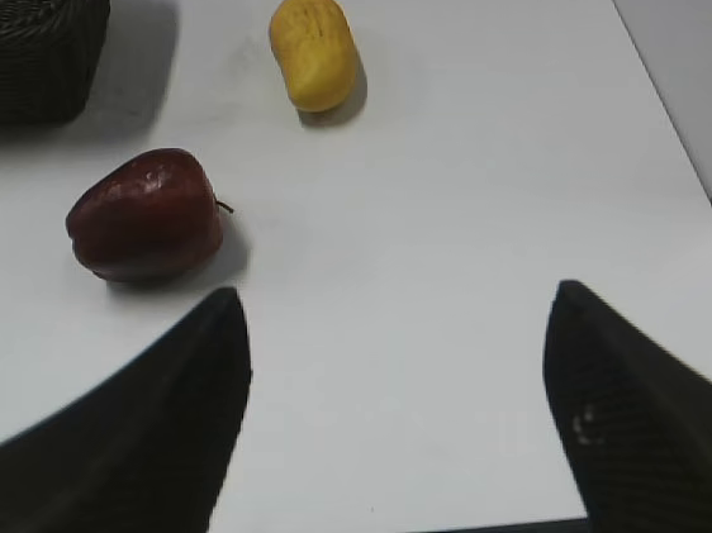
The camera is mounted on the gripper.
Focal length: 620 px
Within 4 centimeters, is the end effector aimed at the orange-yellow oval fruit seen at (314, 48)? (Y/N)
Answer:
N
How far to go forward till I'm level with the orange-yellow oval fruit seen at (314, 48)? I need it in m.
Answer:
0.380 meters
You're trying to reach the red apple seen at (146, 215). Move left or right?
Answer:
Left
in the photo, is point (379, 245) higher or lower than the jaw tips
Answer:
Higher
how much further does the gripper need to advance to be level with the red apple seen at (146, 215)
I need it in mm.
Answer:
223 millimeters
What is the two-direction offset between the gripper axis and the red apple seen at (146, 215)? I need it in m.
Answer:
0.141 meters to the left; 0.078 meters down
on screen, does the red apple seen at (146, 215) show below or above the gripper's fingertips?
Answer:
Above
